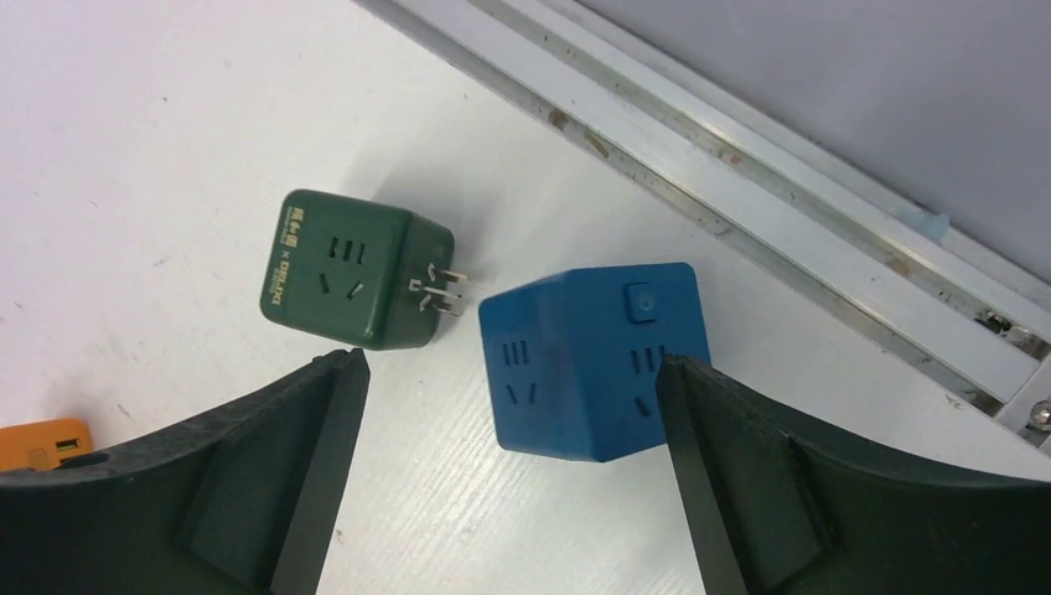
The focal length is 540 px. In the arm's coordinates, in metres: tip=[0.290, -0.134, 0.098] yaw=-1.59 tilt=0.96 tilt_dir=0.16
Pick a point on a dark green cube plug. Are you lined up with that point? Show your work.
Dark green cube plug: at (353, 288)
Going straight down, the gripper lands at: (529, 358)
Gap right in the picture ≈ -0.073 m
Gap up in the picture ≈ 0.026 m
Picture right, in the arm's axes = (cos(yaw), sin(yaw)) = (cos(-1.59), sin(-1.59)) = (-0.019, -1.000)
Picture up, in the arm's axes = (-sin(yaw), cos(yaw)) = (1.000, -0.019)
Move = gap right × picture right + gap up × picture up = -0.073 × (-0.019, -1.000) + 0.026 × (1.000, -0.019) = (0.027, 0.073) m
Goal = tip + move = (0.290, -0.134) + (0.027, 0.073) = (0.317, -0.061) m
Distance to move = √(0.027² + 0.073²) = 0.078 m
Lined up (within 0.02 m)? 0.078 ≥ 0.02, so no
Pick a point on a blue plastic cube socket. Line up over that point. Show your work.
Blue plastic cube socket: at (595, 360)
Going straight down, the gripper lands at: (529, 358)
Gap right in the picture ≈ 0.022 m
Gap up in the picture ≈ 0.000 m
Picture right, in the arm's axes = (cos(yaw), sin(yaw)) = (cos(-1.59), sin(-1.59)) = (-0.019, -1.000)
Picture up, in the arm's axes = (-sin(yaw), cos(yaw)) = (1.000, -0.019)
Move = gap right × picture right + gap up × picture up = 0.022 × (-0.019, -1.000) + 0.000 × (1.000, -0.019) = (0.000, -0.022) m
Goal = tip + move = (0.290, -0.134) + (0.000, -0.022) = (0.290, -0.156) m
Distance to move = √(0.000² + (-0.022)²) = 0.022 m
Lined up before the move (within 0.02 m)? 0.022 ≥ 0.02, so no
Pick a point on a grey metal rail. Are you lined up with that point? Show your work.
Grey metal rail: at (769, 198)
Going straight down, the gripper lands at: (529, 358)
Gap right in the picture ≈ 0.092 m
Gap up in the picture ≈ 0.070 m
Picture right, in the arm's axes = (cos(yaw), sin(yaw)) = (cos(-1.59), sin(-1.59)) = (-0.019, -1.000)
Picture up, in the arm's axes = (-sin(yaw), cos(yaw)) = (1.000, -0.019)
Move = gap right × picture right + gap up × picture up = 0.092 × (-0.019, -1.000) + 0.070 × (1.000, -0.019) = (0.068, -0.093) m
Goal = tip + move = (0.290, -0.134) + (0.068, -0.093) = (0.358, -0.227) m
Distance to move = √(0.068² + (-0.093)²) = 0.115 m
Lined up (within 0.02 m)? 0.115 ≥ 0.02, so no
